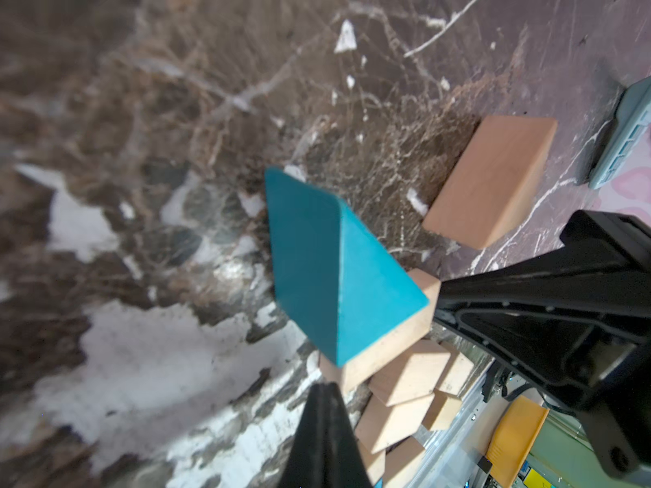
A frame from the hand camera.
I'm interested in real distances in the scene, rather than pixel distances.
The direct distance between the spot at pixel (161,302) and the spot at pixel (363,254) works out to 4.8 cm.
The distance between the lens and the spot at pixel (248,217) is 7.0 cm.
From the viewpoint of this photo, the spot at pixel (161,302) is 6.4 cm away.
